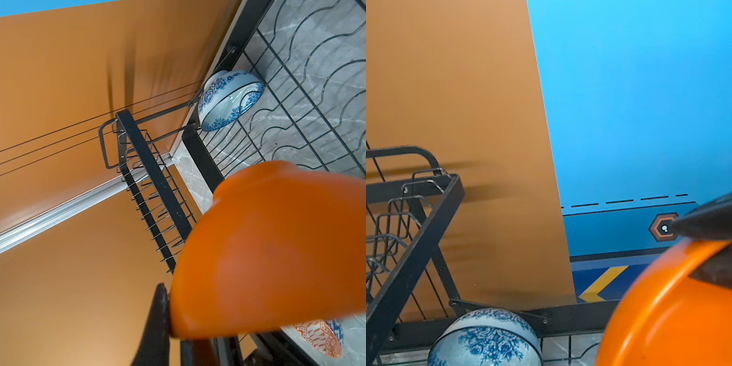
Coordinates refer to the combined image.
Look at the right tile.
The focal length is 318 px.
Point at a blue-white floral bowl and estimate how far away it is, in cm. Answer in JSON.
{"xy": [484, 356], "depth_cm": 37.9}
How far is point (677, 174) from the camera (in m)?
0.39
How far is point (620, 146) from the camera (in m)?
0.37
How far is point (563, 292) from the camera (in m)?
0.48
